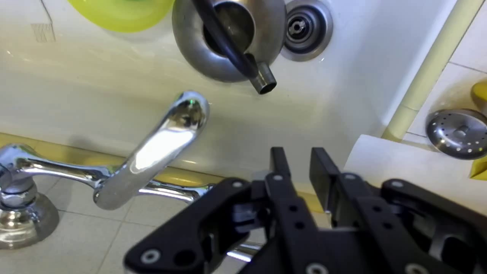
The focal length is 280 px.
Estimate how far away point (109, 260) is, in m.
0.318
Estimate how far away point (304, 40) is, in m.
0.540
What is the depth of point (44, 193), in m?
0.374
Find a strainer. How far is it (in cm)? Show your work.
Pixel: (458, 133)
Endpoints: (455, 109), (455, 158)
Size in pixels = 158 − 109 = 49 px
True size ≈ 7.3 cm
Distance from the camera = focal length × true size / size in pixels = 280 × 7.3 / 49 = 41.7 cm
